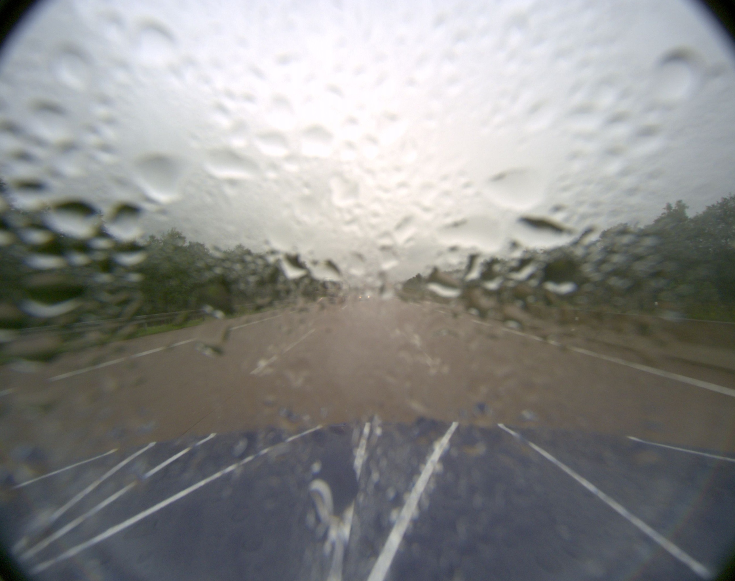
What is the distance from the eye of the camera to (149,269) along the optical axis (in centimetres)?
3076

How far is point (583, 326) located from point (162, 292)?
37556 mm

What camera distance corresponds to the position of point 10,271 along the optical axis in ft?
58.8

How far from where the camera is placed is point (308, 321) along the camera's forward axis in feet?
48.0

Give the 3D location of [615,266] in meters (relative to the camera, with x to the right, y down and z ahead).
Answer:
(51.26, -5.59, 53.73)

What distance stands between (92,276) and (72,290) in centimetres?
951

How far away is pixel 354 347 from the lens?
750cm

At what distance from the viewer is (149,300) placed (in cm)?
2839

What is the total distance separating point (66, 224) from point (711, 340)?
49906mm

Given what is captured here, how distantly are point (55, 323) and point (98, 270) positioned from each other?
1134 cm

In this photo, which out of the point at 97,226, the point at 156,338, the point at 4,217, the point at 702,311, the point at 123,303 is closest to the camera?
the point at 702,311

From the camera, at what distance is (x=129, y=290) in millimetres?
27107

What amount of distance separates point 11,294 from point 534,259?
3554 inches

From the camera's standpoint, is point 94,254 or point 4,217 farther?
point 94,254

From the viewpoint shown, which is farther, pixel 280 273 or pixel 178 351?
pixel 280 273

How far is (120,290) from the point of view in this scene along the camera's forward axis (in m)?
27.4

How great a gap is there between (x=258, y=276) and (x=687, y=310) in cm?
6149

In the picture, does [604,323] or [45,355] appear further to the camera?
[45,355]

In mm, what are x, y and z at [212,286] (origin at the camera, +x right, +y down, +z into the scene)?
(-23376, -1069, 38671)

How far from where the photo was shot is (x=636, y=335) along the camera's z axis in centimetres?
589

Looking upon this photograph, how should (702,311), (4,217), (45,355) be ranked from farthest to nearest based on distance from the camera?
1. (4,217)
2. (45,355)
3. (702,311)

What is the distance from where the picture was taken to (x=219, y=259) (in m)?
52.5

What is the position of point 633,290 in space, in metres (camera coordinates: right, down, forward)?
(52.83, -0.50, 51.55)
